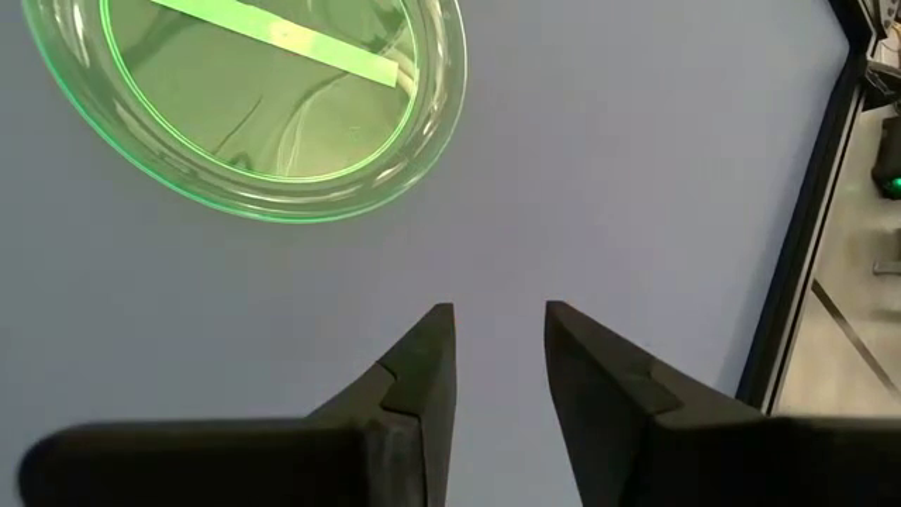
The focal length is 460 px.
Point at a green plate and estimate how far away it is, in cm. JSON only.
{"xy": [268, 99], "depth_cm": 18.0}
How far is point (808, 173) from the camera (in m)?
0.409
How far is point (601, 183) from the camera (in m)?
0.276
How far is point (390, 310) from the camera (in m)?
0.201
